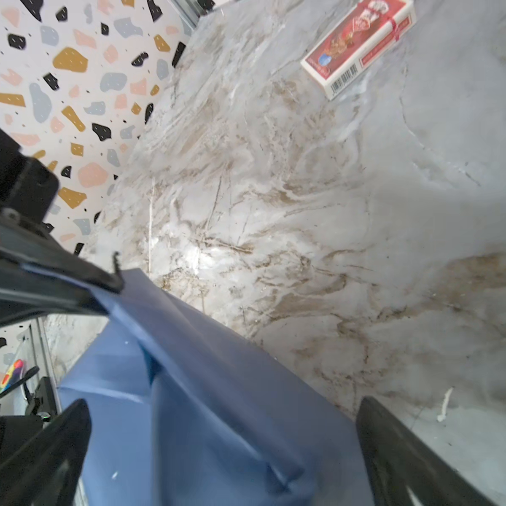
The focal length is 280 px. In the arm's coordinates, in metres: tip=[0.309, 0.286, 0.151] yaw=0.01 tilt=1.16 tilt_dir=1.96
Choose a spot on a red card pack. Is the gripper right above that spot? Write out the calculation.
Red card pack: at (375, 23)
Spot straight below the gripper: (356, 423)
Gap right in the picture ≈ 0.101 m
Gap up in the picture ≈ 0.292 m
Picture right, in the arm's axes = (cos(yaw), sin(yaw)) = (cos(0.01), sin(0.01)) = (1.000, 0.010)
Picture up, in the arm's axes = (-sin(yaw), cos(yaw)) = (-0.010, 1.000)
Move = gap right * picture right + gap up * picture up = 0.101 * (1.000, 0.010) + 0.292 * (-0.010, 1.000) = (0.098, 0.293) m
New position = tip + move = (0.309, 0.286) + (0.098, 0.293) = (0.407, 0.579) m
Length of the move = sqrt(0.098^2 + 0.293^2) = 0.309 m
Lined up (within 0.02 m)? 0.309 >= 0.02, so no
